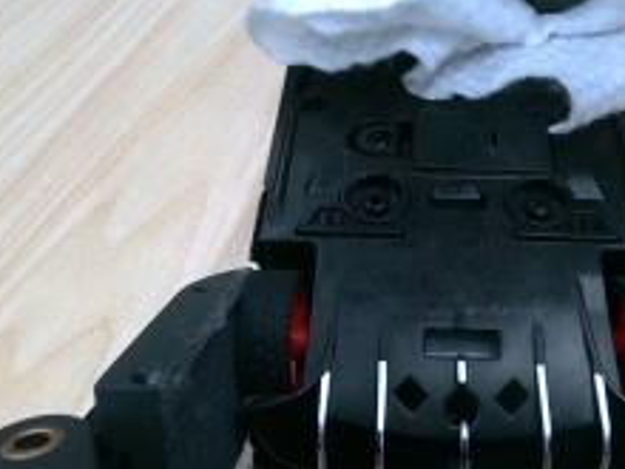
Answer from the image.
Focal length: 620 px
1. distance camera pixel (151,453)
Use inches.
roughly 2.6 in
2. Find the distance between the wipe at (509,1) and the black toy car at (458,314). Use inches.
roughly 2.6 in
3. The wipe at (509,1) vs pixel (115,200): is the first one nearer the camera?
yes
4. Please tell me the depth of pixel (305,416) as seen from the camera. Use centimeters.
roughly 7.8 cm
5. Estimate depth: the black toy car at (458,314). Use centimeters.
roughly 7.9 cm
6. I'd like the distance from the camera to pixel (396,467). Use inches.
roughly 2.9 in
